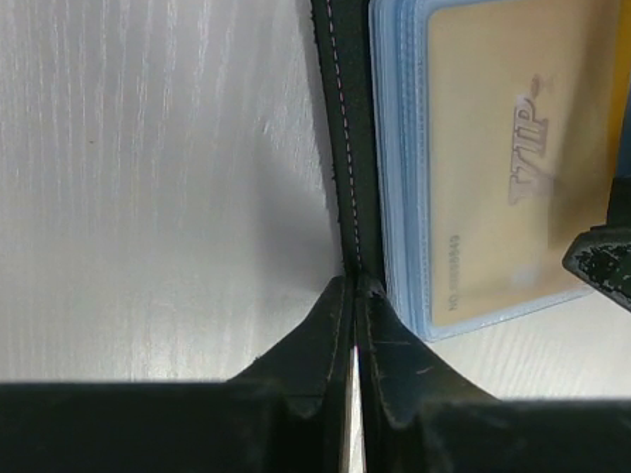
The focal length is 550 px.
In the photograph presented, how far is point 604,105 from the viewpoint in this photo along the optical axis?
0.130 metres

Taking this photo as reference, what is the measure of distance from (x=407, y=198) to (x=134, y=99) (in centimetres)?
6.4

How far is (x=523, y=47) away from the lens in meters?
0.118

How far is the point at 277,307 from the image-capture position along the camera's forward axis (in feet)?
0.489

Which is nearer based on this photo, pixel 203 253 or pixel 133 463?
pixel 133 463

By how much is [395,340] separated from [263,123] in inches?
2.25

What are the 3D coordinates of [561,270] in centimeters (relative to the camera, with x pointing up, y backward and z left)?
(-1.0, -15.4, -7.1)

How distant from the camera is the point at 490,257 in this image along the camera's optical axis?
0.145 metres

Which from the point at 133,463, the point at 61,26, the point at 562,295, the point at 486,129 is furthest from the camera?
the point at 562,295

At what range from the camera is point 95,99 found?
4.44 inches

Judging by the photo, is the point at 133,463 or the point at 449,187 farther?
the point at 449,187

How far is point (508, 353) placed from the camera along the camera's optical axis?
18.2 centimetres

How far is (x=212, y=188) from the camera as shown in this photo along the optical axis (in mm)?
128

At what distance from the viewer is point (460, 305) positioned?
151mm

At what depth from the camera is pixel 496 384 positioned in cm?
18.8

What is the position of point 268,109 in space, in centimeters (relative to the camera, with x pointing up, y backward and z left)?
(2.8, -12.2, 1.0)

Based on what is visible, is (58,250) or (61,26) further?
(58,250)

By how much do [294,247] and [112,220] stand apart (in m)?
0.043

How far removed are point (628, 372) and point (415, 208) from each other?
134mm

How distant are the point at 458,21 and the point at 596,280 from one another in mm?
74

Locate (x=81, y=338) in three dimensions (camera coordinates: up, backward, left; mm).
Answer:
(-25, -139, 57)

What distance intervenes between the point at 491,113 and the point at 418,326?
61mm

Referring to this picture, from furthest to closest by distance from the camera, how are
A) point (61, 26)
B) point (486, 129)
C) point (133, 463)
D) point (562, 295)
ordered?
point (562, 295) > point (486, 129) > point (61, 26) > point (133, 463)
